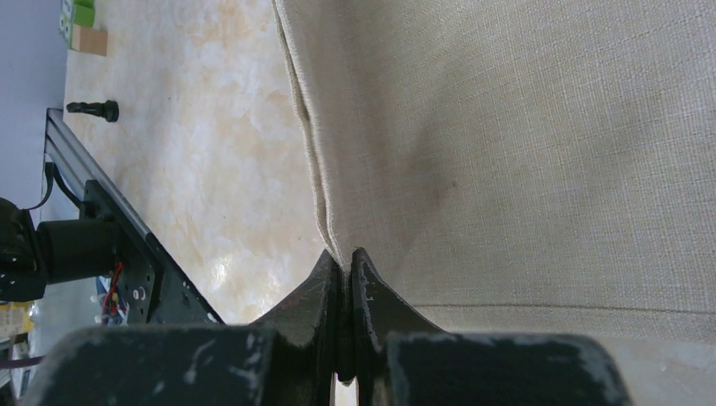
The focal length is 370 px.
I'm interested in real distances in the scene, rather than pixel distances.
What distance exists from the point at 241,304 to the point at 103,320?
0.267 meters

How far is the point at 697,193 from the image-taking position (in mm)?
111

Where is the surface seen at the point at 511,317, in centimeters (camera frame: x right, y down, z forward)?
(6.5, 4.8, 15.5)

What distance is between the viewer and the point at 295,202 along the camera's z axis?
229 millimetres

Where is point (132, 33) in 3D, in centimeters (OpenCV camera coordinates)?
(-22.4, -17.1, 35.8)

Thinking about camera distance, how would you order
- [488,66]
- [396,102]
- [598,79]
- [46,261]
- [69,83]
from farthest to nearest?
1. [69,83]
2. [46,261]
3. [396,102]
4. [488,66]
5. [598,79]

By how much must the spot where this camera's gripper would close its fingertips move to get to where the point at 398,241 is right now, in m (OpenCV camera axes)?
(0.023, -0.003, 0.026)

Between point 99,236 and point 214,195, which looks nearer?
point 214,195

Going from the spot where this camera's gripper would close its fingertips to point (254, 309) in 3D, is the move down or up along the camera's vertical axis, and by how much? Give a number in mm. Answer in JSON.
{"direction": "down", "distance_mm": 55}

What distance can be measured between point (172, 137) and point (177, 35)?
85 millimetres

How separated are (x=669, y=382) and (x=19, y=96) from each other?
0.743 meters

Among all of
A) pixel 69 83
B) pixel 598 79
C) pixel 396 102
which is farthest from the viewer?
pixel 69 83

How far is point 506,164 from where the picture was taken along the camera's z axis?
149 millimetres

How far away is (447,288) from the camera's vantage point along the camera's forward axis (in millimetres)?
169

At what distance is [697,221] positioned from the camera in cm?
11.1

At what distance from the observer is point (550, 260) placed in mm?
141

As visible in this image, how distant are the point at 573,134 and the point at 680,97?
3.0cm

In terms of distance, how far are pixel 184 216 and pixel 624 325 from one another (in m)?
0.312

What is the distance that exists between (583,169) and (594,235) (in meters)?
0.024

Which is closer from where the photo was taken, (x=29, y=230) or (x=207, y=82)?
(x=207, y=82)

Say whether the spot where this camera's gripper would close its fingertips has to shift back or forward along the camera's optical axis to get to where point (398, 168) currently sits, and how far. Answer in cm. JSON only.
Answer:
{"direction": "forward", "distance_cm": 2.8}

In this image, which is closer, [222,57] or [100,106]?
[222,57]

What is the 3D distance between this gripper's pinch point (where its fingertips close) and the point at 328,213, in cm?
2.4

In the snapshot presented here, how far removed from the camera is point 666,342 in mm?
119

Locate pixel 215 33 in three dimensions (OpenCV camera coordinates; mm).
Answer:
(-107, -129, 272)

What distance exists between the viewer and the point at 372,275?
112 mm

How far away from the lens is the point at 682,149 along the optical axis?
0.112 meters
